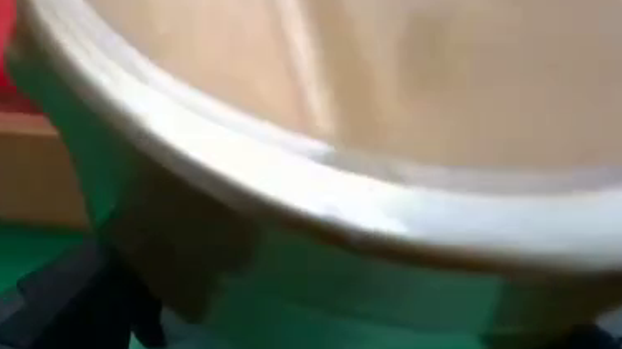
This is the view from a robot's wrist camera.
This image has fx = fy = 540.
- What depth does the camera see the point at 482,15 at? Give it in cm.
- approximately 8 cm
- The point at 507,100 further away than the point at 93,98? Return a boolean.
- true
- 4 cm — is the point at 555,33 closer than that to the camera? Return a boolean.
- false
